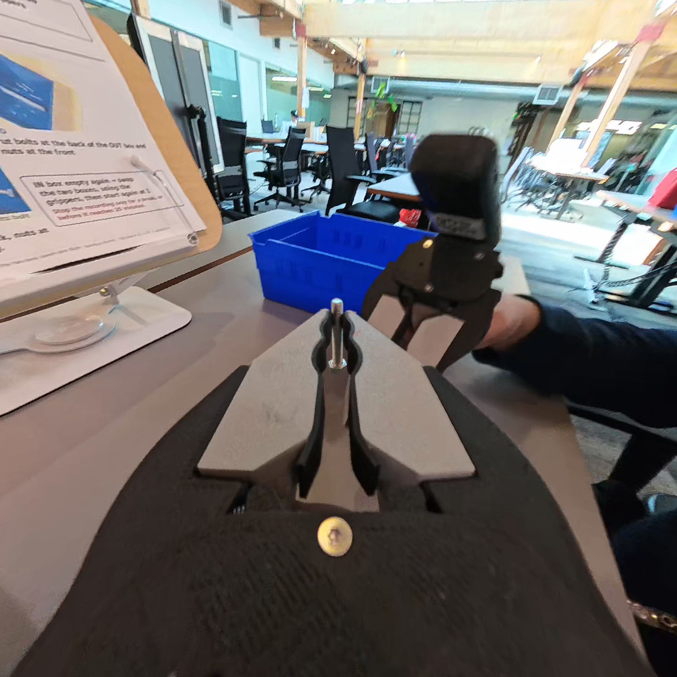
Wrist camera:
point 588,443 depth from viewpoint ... 125 centimetres.
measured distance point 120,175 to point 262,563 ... 37 centimetres.
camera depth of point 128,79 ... 30 centimetres.
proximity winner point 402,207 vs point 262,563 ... Point 262,563.
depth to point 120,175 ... 28 centimetres.
